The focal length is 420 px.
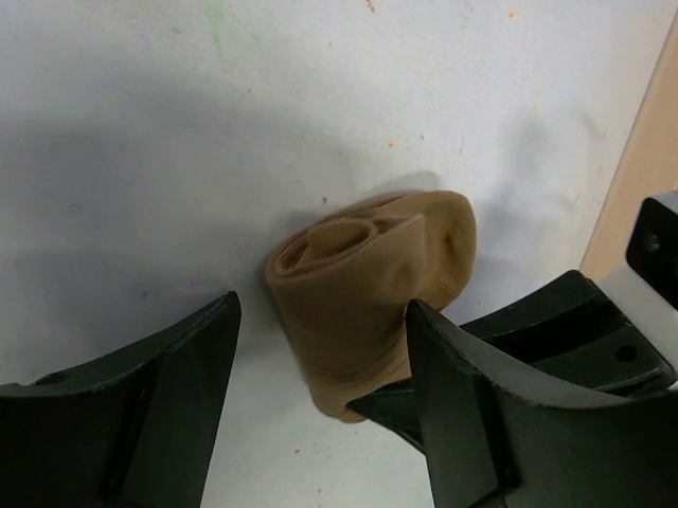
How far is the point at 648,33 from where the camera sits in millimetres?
369

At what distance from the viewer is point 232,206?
0.461 feet

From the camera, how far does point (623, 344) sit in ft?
0.539

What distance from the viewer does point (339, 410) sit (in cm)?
17.6

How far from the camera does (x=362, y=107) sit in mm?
167

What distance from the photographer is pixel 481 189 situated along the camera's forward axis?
0.821 feet

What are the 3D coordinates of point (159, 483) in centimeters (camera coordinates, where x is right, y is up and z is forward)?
(-3.8, -4.8, 8.7)

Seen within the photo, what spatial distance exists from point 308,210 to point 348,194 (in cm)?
2.1

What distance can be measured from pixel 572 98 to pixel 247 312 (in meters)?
0.287

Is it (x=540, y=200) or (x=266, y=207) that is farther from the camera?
(x=540, y=200)

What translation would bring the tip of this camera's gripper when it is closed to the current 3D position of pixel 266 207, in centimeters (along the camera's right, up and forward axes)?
(-2.0, 3.5, 0.1)

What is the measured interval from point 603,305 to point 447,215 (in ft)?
0.262

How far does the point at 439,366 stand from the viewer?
0.104 m

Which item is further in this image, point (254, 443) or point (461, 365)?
point (254, 443)

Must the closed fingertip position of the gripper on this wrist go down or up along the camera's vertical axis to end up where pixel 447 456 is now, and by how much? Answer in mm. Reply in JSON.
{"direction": "down", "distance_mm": 28}

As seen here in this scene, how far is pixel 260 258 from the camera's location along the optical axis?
15.5cm

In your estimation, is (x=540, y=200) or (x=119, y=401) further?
(x=540, y=200)

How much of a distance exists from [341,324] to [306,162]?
0.203 feet

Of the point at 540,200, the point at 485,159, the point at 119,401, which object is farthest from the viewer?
the point at 540,200

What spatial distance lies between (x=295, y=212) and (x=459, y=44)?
117 mm

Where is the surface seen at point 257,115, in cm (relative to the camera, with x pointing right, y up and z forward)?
(-2.6, 4.7, 13.7)

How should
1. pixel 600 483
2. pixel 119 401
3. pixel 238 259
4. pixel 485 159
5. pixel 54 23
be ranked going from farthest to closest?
1. pixel 485 159
2. pixel 238 259
3. pixel 54 23
4. pixel 119 401
5. pixel 600 483

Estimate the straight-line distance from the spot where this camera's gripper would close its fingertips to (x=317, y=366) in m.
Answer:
0.026

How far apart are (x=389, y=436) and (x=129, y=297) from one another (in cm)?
19.9

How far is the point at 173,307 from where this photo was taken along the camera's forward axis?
0.448 ft

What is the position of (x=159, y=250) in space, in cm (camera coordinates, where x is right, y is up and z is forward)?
(-5.5, 0.2, 12.8)

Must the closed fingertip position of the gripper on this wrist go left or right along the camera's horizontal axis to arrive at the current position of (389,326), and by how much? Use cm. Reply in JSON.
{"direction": "right", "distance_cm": 2.6}
